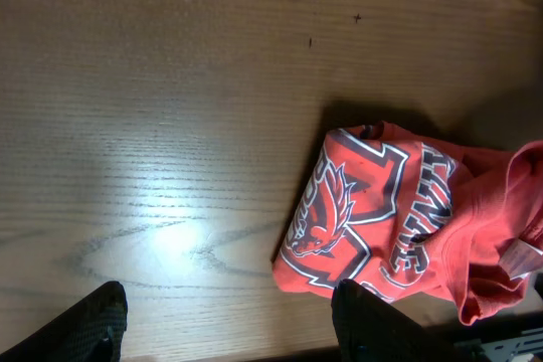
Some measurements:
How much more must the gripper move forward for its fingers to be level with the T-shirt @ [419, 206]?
15.1cm
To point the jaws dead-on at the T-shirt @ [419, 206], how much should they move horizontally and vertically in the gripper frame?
Right: 15.0cm; down: 5.9cm
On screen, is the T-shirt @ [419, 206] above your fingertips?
Yes
